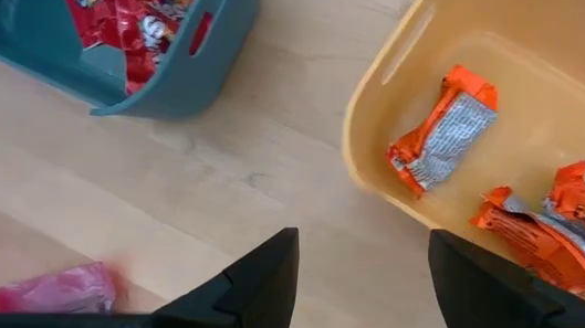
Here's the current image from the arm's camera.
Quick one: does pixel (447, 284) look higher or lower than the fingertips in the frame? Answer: lower
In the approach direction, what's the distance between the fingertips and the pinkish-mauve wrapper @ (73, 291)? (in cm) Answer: 10.4cm
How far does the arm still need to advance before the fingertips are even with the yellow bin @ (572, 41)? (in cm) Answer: 11.5cm
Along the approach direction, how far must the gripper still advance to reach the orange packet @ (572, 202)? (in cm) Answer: 7.9cm
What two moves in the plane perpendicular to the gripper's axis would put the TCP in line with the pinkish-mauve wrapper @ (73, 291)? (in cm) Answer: left: 18.9cm, down: 10.2cm
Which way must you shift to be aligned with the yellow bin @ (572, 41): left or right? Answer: right
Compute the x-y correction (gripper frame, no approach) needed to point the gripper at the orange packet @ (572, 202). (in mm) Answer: right: 118mm, down: 24mm
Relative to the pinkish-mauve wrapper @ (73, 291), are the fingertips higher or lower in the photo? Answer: higher
